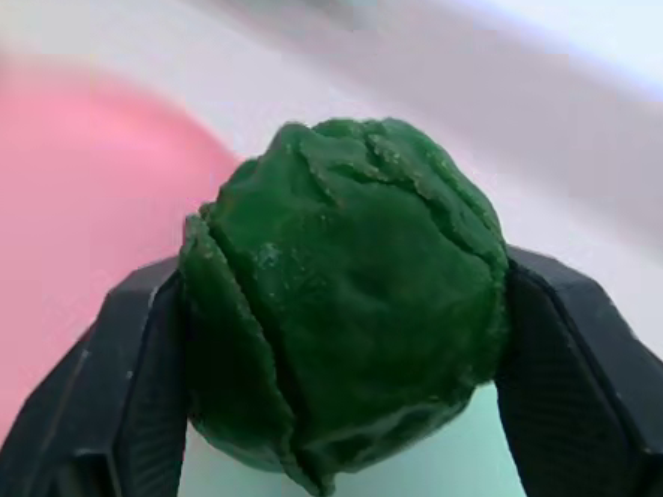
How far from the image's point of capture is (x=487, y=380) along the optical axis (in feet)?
0.28

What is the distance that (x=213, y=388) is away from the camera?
8.2 cm

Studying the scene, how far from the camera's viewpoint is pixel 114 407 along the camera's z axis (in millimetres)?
61

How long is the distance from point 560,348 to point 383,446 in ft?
0.09

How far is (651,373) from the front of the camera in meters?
0.07

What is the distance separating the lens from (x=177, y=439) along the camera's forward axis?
79mm

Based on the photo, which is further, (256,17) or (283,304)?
(256,17)

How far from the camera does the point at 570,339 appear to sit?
0.07 metres

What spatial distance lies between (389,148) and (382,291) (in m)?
0.02

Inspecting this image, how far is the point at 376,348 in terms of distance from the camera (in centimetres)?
7.7

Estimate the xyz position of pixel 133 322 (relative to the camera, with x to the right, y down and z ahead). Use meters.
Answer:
(-0.024, 0.009, 0.069)

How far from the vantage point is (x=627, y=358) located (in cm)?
7.0

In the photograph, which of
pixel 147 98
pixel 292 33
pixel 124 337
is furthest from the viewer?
pixel 292 33

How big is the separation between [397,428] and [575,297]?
29 millimetres

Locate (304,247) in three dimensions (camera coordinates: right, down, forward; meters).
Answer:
(-0.004, 0.000, 0.078)

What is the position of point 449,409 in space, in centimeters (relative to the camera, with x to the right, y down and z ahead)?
(1.6, 2.2, 8.4)

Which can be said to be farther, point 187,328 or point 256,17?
point 256,17

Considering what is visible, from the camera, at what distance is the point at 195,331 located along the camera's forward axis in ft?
0.27

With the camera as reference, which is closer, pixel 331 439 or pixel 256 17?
pixel 331 439

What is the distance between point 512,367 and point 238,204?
1.78 inches

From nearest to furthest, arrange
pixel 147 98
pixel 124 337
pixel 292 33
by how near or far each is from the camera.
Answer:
pixel 124 337
pixel 147 98
pixel 292 33

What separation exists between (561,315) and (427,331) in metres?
0.02

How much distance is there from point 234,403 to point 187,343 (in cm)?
1.1
